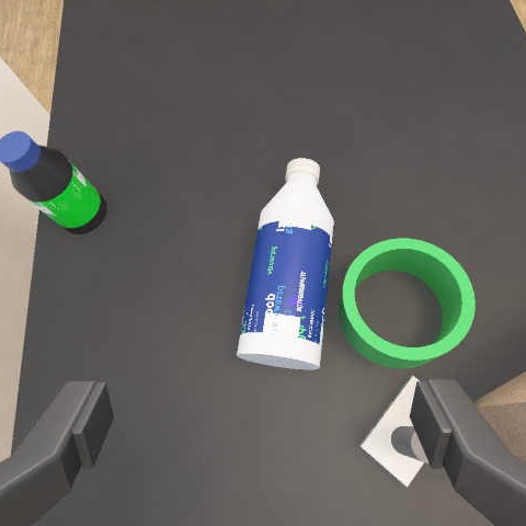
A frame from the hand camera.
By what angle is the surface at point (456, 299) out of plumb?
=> around 1 degree
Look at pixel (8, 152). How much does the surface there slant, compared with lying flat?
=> around 0 degrees
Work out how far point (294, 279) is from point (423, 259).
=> around 107mm
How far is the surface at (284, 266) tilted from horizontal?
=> around 3 degrees
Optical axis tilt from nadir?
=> around 23 degrees
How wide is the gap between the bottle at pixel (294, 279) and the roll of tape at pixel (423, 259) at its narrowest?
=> around 11mm
